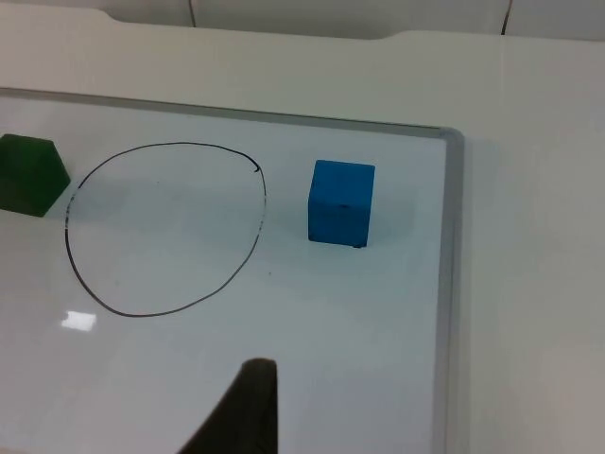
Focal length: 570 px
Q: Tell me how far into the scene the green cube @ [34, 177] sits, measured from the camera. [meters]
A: Estimated at 0.496 meters.
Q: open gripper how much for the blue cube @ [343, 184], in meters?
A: 0.048 meters wide.
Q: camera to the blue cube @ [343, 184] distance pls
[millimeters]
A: The camera is 450 millimeters from the blue cube @ [343, 184].
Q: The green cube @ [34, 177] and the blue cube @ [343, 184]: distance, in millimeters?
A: Around 265 millimeters.
